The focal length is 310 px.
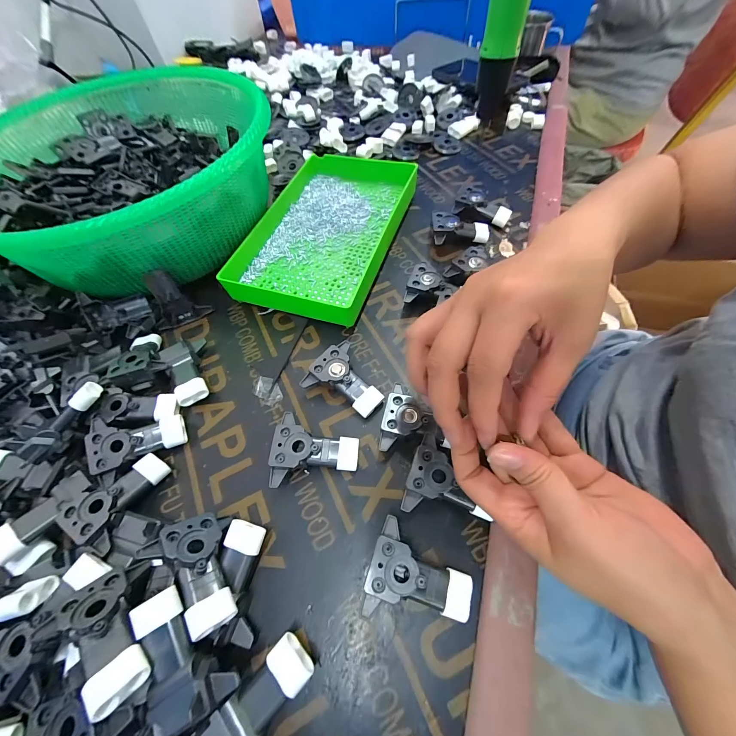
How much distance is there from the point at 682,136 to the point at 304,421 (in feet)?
4.669

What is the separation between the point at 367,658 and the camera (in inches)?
7.68

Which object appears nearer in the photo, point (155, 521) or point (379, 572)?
point (379, 572)

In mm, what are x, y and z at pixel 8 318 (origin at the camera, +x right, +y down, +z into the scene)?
(-331, -46, 290)

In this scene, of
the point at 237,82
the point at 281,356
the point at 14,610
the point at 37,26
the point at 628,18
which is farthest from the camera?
the point at 628,18

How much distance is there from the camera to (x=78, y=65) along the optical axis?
613 mm

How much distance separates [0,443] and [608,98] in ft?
4.742

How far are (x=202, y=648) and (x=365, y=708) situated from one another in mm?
101

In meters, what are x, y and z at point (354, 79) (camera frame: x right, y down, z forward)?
(-0.025, -0.552, 0.603)

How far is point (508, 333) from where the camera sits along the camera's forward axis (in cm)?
15.5

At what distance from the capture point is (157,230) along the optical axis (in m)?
0.277

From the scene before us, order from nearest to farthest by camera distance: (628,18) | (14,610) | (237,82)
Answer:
(14,610) < (237,82) < (628,18)

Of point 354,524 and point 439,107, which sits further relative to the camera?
point 439,107

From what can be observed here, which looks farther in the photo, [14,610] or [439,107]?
[439,107]

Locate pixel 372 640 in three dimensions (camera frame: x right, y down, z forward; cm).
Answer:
(0.3, 17.3, 20.0)

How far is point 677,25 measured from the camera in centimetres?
80.0

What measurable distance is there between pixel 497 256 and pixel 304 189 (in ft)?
0.863

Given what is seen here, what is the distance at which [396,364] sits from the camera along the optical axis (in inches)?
11.72

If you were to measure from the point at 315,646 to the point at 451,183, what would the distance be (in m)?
0.516

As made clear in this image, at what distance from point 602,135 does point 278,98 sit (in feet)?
3.297

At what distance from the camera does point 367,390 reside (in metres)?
0.272

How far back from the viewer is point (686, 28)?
81.7 cm

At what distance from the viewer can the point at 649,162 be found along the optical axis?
0.889ft
